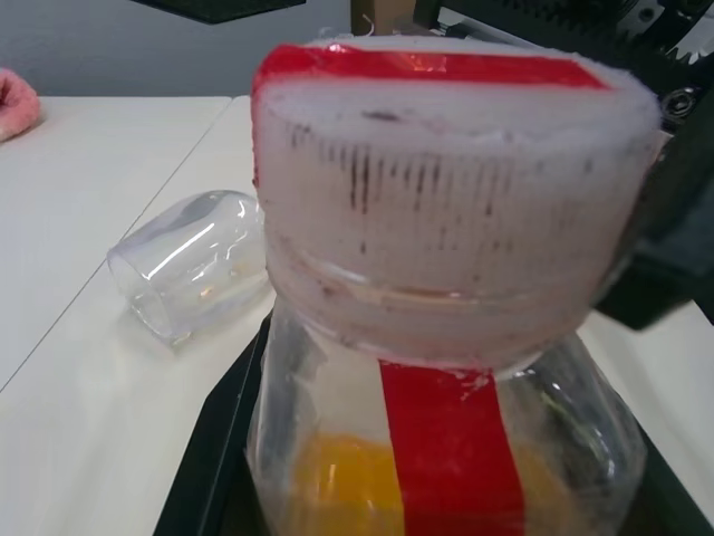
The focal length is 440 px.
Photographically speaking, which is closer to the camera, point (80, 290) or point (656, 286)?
point (656, 286)

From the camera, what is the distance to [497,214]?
0.069 metres

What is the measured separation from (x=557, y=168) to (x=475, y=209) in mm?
13

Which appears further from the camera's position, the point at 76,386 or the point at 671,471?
the point at 76,386

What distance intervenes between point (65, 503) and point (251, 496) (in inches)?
7.11

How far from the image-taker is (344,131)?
0.224 ft

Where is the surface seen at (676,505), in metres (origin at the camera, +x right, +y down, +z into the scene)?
(0.044, 0.033, 0.060)

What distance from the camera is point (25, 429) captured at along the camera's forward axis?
0.216 meters

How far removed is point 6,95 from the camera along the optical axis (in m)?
0.560

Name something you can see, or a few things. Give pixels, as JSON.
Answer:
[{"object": "bottle", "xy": [446, 335]}]

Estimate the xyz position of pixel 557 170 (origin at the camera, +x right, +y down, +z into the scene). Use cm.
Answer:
(2.9, -1.5, 6.5)

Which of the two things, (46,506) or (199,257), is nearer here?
(46,506)

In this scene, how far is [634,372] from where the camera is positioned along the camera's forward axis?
23.4 centimetres

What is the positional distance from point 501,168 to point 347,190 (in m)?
0.024

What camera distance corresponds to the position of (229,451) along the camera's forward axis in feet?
0.201

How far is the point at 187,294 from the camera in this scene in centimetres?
26.5

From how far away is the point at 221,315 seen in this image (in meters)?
0.269

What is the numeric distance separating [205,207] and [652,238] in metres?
0.265
